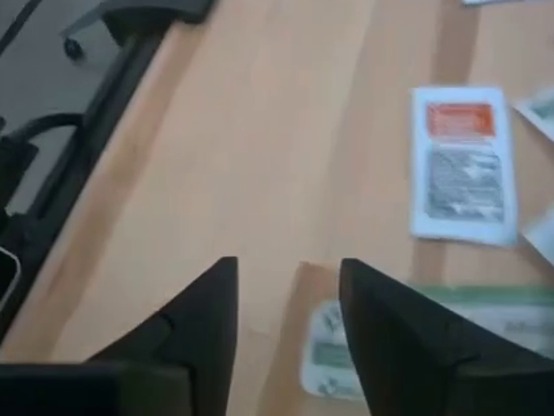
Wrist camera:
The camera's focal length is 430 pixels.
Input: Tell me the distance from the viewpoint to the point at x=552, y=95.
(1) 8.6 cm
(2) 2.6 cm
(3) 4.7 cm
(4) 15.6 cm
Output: 4
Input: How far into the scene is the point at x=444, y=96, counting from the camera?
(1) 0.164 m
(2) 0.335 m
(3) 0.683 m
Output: 1
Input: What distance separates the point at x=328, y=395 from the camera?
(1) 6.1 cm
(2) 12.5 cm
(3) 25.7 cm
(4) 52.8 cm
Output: 2
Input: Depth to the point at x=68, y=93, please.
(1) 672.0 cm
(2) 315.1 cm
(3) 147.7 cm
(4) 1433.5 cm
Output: 3
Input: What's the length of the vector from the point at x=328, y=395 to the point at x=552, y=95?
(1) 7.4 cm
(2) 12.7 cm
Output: 2
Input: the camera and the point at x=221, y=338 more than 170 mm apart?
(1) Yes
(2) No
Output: 2
